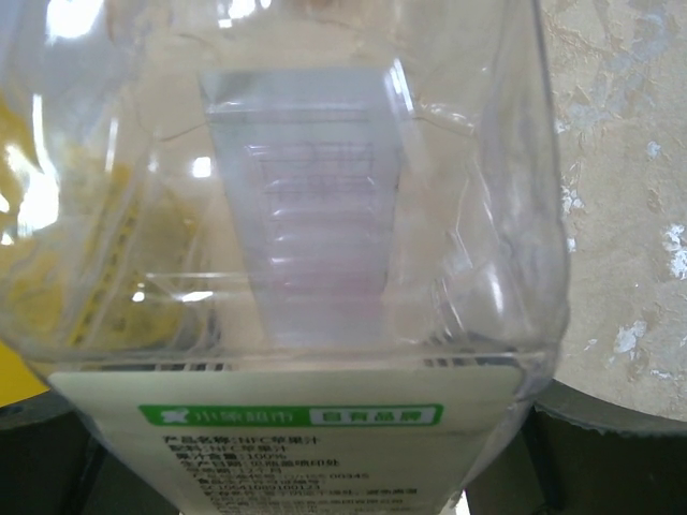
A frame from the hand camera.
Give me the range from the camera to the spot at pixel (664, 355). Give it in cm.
21.3 centimetres

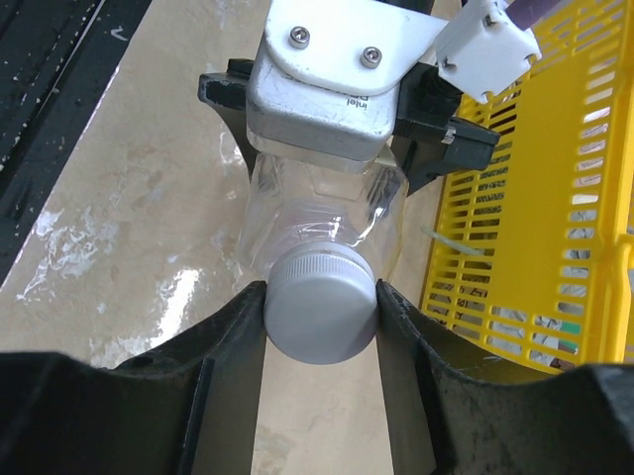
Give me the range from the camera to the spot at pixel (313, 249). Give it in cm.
13.5 centimetres

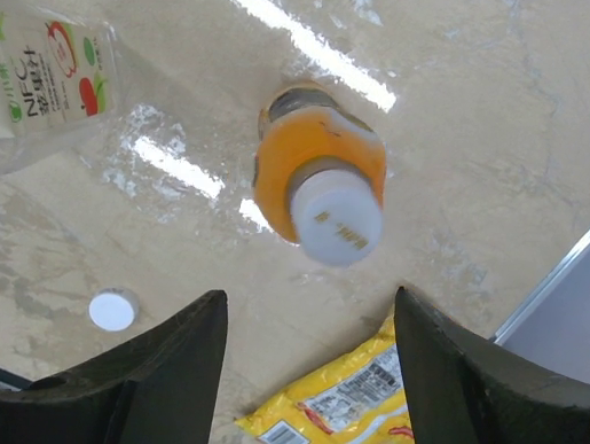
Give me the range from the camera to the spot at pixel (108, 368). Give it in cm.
8.0 centimetres

